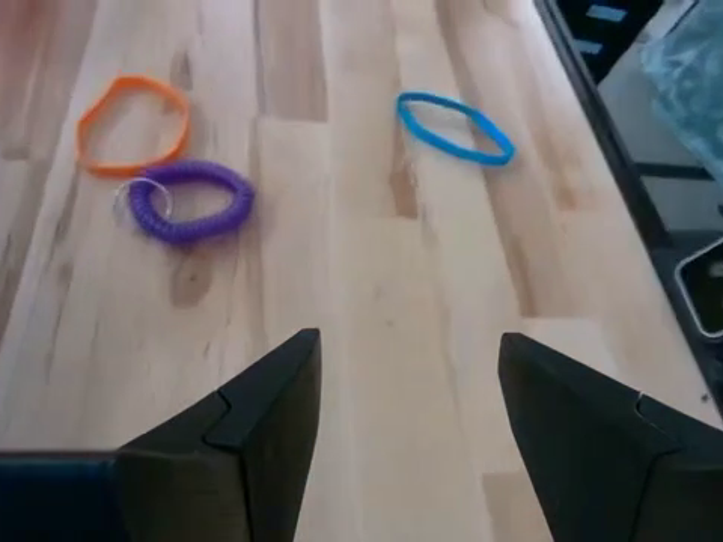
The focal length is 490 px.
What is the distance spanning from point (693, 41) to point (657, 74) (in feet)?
0.574

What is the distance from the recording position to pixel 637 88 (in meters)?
2.033

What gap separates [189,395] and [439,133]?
202mm

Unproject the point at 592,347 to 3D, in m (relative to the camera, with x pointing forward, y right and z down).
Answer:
(0.238, 0.114, 0.038)

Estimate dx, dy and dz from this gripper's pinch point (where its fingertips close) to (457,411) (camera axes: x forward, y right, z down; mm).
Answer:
(96, 29, 40)

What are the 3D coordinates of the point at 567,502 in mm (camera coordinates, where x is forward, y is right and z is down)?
(78, 34, 38)

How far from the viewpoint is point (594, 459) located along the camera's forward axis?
7.0 centimetres

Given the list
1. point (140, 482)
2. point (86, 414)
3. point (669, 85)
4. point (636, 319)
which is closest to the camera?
point (140, 482)

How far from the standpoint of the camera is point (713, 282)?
239 millimetres

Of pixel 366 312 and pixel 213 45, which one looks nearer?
pixel 366 312

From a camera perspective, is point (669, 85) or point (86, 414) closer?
point (86, 414)

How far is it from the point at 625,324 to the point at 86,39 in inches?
12.93

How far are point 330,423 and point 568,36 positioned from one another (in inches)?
14.22

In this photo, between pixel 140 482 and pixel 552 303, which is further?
pixel 552 303

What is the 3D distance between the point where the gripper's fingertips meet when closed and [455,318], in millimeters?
124

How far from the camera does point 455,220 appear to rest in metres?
0.260

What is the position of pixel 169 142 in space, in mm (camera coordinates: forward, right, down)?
(245, -96, -64)

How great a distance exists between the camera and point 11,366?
177mm

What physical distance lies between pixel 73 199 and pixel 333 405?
0.147m

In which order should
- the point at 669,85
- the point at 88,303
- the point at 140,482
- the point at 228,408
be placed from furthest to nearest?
the point at 669,85
the point at 88,303
the point at 228,408
the point at 140,482

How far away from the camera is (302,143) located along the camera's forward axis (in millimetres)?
264

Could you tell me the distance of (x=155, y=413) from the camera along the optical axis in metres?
0.180

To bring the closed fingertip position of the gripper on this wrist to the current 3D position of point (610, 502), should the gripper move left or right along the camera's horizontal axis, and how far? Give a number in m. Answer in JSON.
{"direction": "right", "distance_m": 0.024}

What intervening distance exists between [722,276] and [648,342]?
47 millimetres

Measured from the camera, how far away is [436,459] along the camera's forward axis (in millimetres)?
193

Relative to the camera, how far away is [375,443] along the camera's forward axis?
0.628 ft

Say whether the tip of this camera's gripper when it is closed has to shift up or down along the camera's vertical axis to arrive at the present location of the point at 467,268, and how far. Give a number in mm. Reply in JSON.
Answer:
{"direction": "up", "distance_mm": 21}
